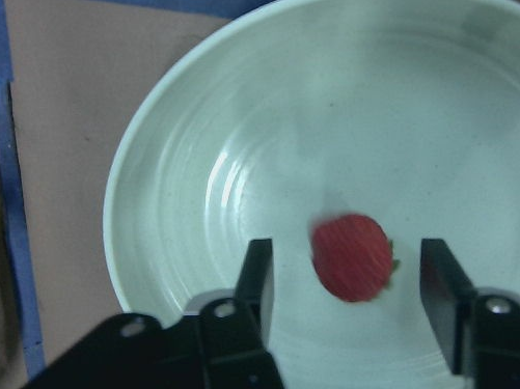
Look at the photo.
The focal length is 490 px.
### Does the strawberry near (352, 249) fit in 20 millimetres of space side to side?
no

